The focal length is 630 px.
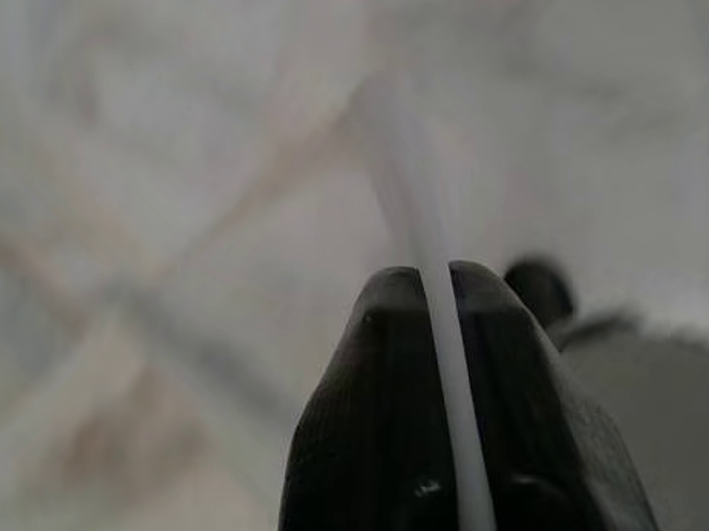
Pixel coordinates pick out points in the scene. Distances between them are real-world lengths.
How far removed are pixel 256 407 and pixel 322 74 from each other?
393mm

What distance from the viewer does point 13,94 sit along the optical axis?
852 millimetres

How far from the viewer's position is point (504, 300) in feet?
0.256

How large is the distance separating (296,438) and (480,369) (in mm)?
21

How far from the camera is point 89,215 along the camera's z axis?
82.9cm

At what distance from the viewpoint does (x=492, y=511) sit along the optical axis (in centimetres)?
6.0

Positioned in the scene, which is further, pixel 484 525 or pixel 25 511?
pixel 25 511

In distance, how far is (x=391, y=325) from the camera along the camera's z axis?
0.073m

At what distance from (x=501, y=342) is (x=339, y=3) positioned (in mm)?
657

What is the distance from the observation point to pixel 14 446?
889 millimetres

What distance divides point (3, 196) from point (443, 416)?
3.109 feet

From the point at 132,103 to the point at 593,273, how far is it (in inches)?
23.65

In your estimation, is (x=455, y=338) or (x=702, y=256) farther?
(x=702, y=256)

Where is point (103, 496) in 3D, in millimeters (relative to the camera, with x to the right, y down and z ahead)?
(-340, 312, 859)

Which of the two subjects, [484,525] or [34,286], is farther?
[34,286]

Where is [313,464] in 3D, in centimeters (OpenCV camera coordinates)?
(-0.4, 2.0, 6.2)

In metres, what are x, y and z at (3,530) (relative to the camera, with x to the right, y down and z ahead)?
(-0.495, 0.374, 0.905)

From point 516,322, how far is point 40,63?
929mm

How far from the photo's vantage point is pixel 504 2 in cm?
60.5

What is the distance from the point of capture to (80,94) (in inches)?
32.53

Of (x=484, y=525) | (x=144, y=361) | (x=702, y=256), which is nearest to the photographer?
(x=484, y=525)

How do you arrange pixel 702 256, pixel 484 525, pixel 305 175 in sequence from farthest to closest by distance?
1. pixel 305 175
2. pixel 702 256
3. pixel 484 525

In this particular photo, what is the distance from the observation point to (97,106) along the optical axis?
81.9 cm
